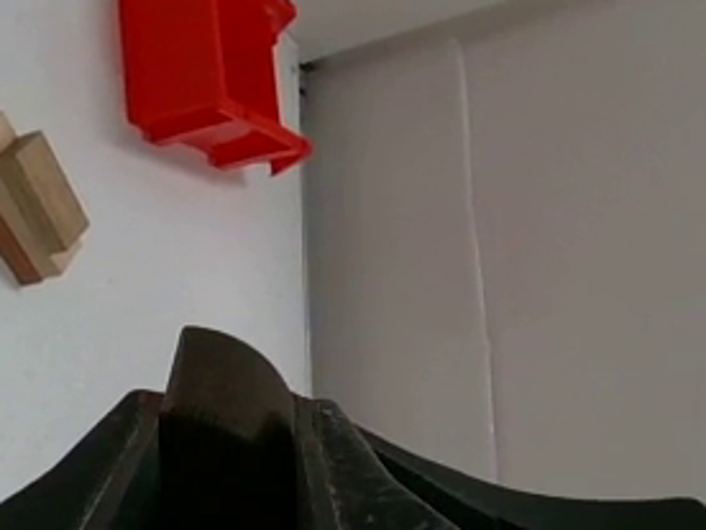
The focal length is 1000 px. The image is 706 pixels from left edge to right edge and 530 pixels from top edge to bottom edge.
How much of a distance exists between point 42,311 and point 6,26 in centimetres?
16.6

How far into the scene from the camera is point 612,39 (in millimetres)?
917

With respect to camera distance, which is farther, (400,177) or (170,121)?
(400,177)

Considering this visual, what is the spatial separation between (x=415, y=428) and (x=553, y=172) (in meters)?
0.256

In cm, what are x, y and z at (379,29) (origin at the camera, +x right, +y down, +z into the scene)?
(2.4, -22.4, 97.0)

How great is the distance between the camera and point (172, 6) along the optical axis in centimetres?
66.6

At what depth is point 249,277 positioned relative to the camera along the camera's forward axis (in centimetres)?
80.3

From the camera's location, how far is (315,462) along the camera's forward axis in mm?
113

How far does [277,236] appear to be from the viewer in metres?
0.864

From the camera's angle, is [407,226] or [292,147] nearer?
[292,147]

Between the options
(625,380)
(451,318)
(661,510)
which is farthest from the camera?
(451,318)

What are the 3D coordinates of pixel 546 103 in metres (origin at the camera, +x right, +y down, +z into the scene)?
(0.172, -0.145, 0.926)

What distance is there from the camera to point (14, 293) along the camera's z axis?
1.755 feet

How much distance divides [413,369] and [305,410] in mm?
770

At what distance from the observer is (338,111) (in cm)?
101.2

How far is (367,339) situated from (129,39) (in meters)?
0.370

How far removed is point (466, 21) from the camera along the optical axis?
970 millimetres

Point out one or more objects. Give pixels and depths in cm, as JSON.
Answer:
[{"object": "wall", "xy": [390, 226], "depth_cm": 95.1}]
